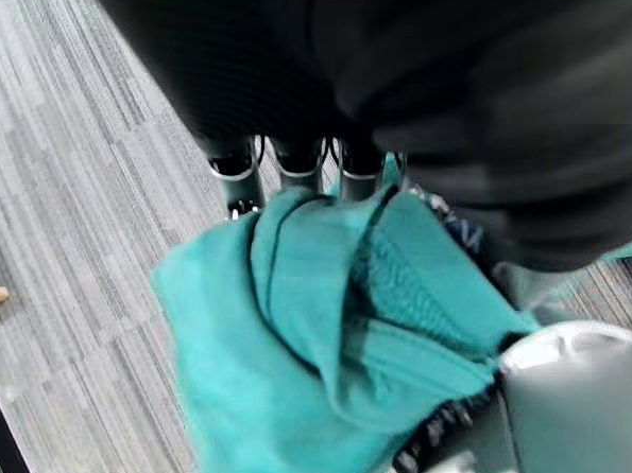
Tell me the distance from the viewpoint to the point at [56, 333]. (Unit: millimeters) 946
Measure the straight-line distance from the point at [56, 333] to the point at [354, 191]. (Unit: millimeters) 1151
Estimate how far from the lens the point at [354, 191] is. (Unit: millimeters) 140
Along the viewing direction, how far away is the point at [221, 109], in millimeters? 83
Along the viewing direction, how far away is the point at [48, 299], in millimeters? 959
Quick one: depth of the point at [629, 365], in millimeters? 125
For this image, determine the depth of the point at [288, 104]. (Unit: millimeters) 79
